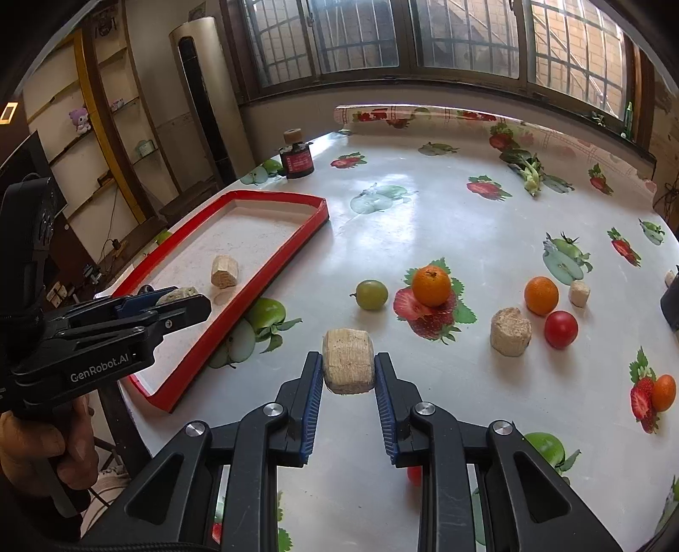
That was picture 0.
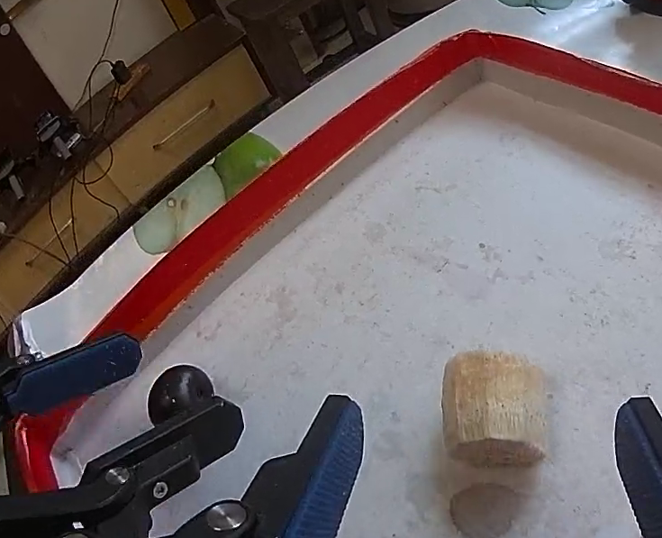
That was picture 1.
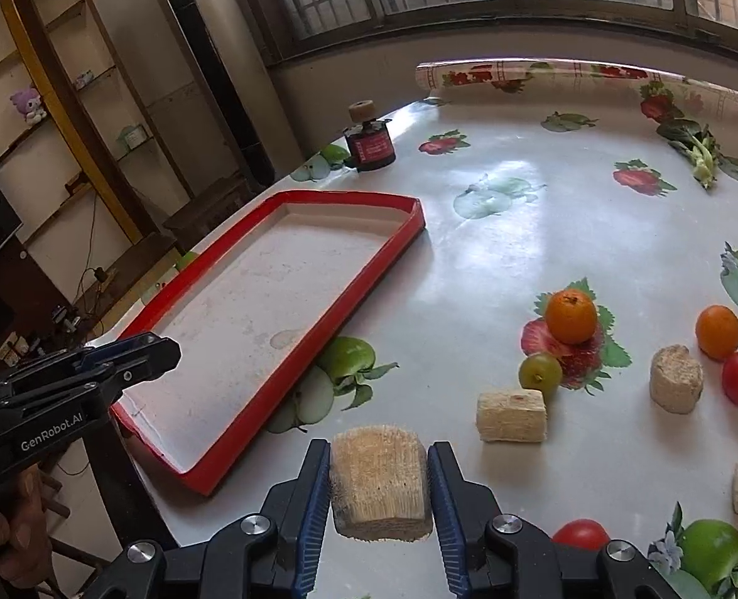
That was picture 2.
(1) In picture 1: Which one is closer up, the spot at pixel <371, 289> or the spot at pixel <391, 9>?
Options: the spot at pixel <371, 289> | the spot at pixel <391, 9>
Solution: the spot at pixel <371, 289>
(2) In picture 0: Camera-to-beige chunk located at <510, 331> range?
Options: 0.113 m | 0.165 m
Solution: 0.165 m
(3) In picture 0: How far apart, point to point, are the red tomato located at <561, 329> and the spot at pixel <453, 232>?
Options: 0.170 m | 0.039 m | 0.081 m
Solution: 0.170 m
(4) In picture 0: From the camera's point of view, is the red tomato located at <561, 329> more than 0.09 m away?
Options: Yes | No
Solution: Yes
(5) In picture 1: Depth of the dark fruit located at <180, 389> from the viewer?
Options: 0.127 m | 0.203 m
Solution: 0.203 m
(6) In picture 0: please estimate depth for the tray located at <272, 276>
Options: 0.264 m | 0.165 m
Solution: 0.264 m
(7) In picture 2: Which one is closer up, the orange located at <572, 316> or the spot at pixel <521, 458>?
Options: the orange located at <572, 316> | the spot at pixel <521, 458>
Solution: the spot at pixel <521, 458>
